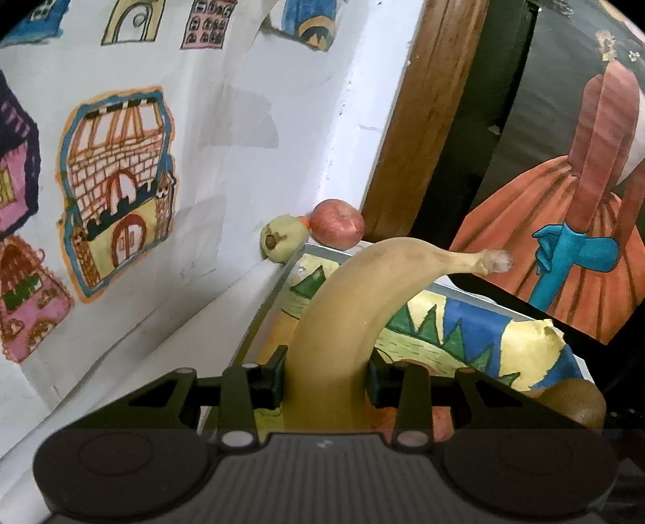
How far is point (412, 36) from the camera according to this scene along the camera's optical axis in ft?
0.896

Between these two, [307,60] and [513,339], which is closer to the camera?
[307,60]

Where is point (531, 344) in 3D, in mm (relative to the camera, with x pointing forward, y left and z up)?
(307, -262, -82)

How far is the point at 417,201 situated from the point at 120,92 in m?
0.367

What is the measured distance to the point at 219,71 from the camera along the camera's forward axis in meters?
0.147

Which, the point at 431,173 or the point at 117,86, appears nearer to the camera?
the point at 117,86

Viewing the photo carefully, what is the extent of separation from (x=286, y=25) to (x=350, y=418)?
265 millimetres

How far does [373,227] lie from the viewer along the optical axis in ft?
1.390

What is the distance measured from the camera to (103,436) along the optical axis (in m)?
0.048

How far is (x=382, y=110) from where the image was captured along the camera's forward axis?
1.123 ft

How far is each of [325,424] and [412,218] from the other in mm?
347

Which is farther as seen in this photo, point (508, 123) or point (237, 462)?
point (508, 123)

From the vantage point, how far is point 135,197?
0.442 ft

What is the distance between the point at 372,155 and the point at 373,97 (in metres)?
0.082

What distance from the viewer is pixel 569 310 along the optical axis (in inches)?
21.95

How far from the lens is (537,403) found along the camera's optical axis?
0.204 feet

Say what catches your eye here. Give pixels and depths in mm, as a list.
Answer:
- banana [343,306]: 131 mm

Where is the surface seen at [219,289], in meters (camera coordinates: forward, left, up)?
(0.274, 0.101, -0.009)
